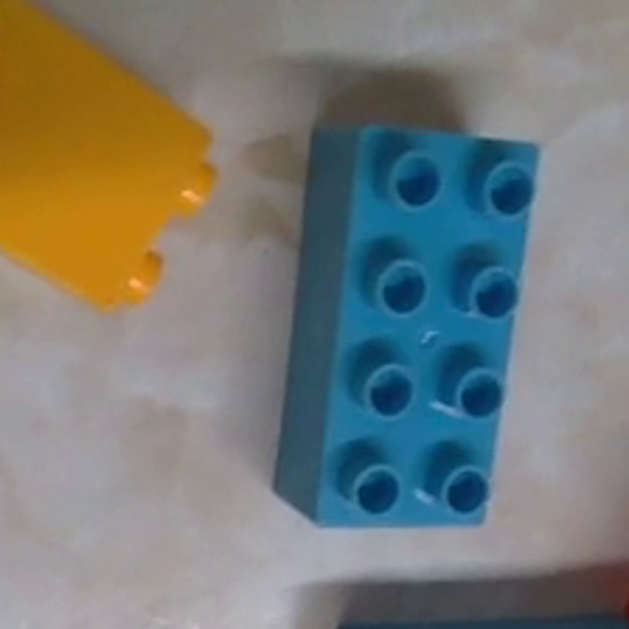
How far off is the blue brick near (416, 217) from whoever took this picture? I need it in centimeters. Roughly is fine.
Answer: 17
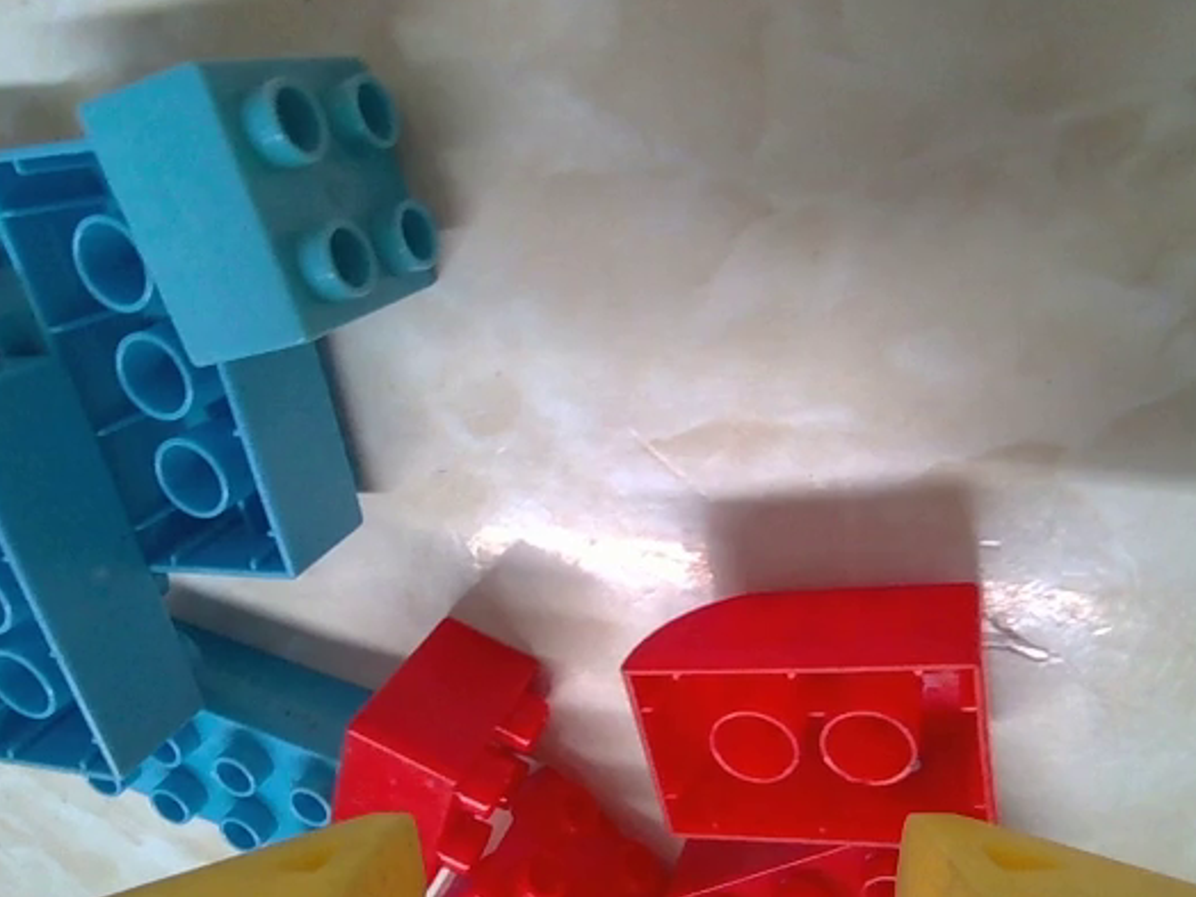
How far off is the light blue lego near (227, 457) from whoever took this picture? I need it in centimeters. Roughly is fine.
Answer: 13
